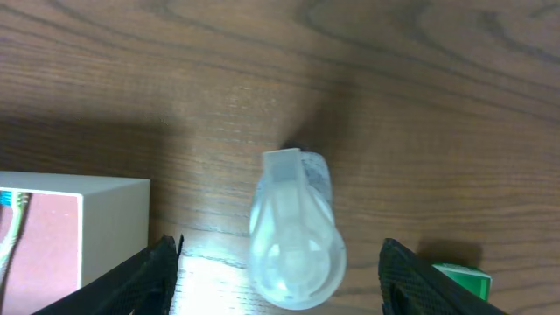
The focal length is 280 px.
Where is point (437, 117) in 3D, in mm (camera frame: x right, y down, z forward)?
(146, -35, 258)

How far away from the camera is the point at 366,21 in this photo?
0.845 ft

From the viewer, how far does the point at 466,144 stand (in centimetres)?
25.8

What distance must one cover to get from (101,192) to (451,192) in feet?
0.94

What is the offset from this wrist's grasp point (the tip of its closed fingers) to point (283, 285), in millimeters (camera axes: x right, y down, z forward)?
(2, 10, 2)

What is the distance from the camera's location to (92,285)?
0.06m

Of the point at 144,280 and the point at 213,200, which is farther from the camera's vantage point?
the point at 213,200

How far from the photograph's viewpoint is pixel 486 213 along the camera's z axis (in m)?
0.26

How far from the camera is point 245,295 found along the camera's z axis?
264mm

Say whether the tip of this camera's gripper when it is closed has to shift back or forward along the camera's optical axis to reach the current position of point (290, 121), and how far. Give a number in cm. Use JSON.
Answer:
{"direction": "forward", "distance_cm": 16.5}

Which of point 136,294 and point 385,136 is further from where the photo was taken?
point 385,136

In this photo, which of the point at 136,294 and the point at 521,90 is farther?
the point at 521,90

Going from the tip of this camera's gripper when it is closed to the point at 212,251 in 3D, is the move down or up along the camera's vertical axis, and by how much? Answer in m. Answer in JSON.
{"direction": "down", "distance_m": 0.054}

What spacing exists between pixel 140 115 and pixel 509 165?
13.52 inches

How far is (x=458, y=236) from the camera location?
260 millimetres

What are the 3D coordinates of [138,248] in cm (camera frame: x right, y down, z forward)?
(-12.1, 8.1, 24.7)

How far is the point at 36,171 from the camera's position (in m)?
0.26

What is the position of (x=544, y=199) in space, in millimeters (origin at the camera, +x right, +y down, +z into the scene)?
(245, 40, 258)

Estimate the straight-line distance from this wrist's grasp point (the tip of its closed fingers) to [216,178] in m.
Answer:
0.18

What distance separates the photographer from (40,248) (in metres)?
0.26

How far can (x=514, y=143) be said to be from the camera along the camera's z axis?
0.845 feet

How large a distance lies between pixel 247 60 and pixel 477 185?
0.24 metres

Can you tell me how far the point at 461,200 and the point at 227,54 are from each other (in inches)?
9.97

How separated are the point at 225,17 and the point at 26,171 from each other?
235mm

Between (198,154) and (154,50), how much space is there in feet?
0.34
